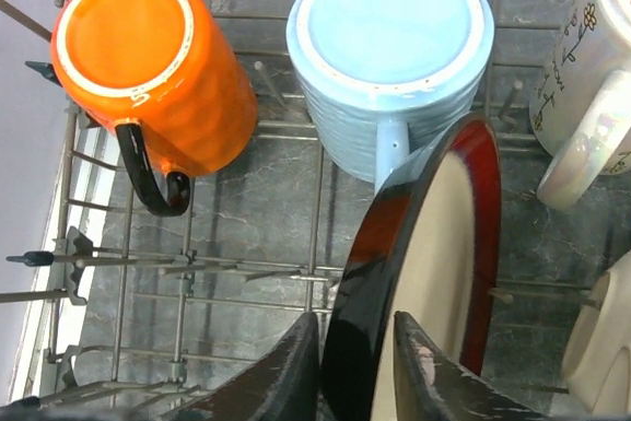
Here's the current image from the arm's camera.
[request] A stop to keep the orange mug at (150, 71) from being shoved away by the gripper should go on which side of the orange mug at (150, 71), left or right, in the camera's view?
[reply] left
[request] If the gripper pulled the orange mug at (150, 71) sideways toward itself, which way would the orange mug at (150, 71) slide, right or left, from the camera's view?
[reply] right
